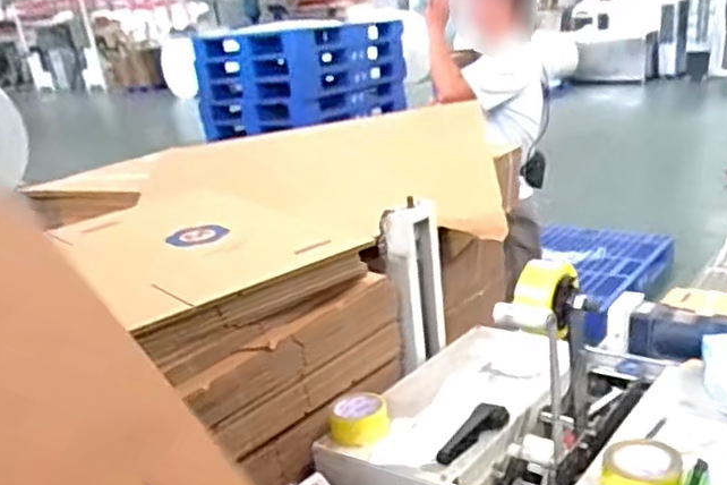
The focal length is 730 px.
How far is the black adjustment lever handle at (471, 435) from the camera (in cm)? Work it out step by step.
Opposite edges: (435, 459), (507, 409)
Physical size ~ 14.4 cm
Apparent size = sqrt((507 - 435)**2 + (459 - 409)**2) = 88 px
Depth = focal length * physical size / apparent size = 730 * 14.4 / 88 = 119.5 cm
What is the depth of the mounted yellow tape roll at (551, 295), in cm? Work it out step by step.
Opposite edges: (576, 270), (560, 335)
Physical size ~ 9.8 cm
Apparent size = sqrt((576 - 560)**2 + (335 - 270)**2) = 67 px
Depth = focal length * physical size / apparent size = 730 * 9.8 / 67 = 106.8 cm
